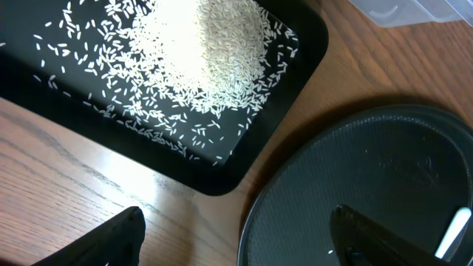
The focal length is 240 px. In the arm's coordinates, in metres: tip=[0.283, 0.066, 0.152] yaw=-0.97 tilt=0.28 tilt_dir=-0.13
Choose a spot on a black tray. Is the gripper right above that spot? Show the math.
Black tray: at (211, 178)
Spot straight below the gripper: (207, 128)
Gap right in the image ≈ 0.002 m
Gap up in the image ≈ -0.051 m
Image right, in the arm's axes = (cos(yaw), sin(yaw)) = (cos(-0.97), sin(-0.97)) = (0.565, -0.825)
Image up, in the arm's axes = (-sin(yaw), cos(yaw)) = (0.825, 0.565)
Move = gap right × image right + gap up × image up = 0.002 × (0.565, -0.825) + (-0.051) × (0.825, 0.565) = (-0.041, -0.030) m
New position = tip + move = (0.283, 0.066) + (-0.041, -0.030) = (0.242, 0.036) m
Distance to move = √((-0.041)² + (-0.030)²) = 0.051 m
Lined up (within 0.02 m)? 0.051 ≥ 0.02, so no
